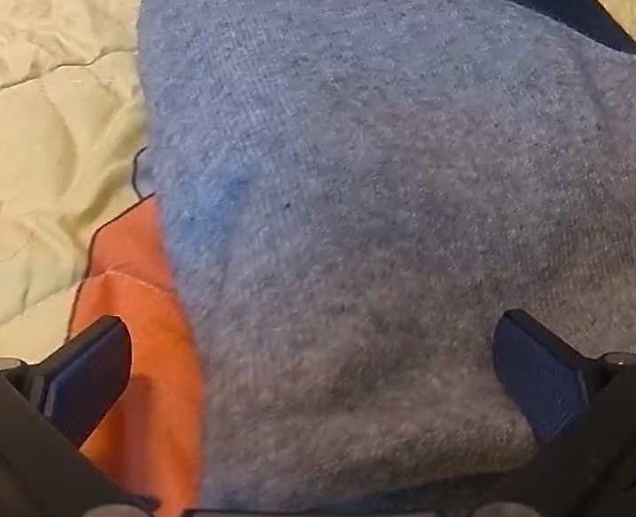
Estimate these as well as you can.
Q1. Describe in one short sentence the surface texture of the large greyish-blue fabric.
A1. It has a soft, fuzzy texture with a speckled look.

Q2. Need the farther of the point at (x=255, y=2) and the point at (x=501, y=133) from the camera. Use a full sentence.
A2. Of the point at (x=255, y=2) and the point at (x=501, y=133), the one farther from the camera is the point at (x=255, y=2).

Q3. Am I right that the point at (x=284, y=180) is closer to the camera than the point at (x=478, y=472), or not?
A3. nope

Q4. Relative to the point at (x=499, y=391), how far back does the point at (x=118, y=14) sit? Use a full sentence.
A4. Along the optical axis, the point at (x=118, y=14) is offset behind the point at (x=499, y=391) by 18.5 centimeters.

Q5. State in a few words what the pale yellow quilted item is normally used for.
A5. Covering a bed

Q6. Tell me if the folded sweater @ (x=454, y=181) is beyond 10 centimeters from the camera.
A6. yep

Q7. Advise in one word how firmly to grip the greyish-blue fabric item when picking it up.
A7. Gently

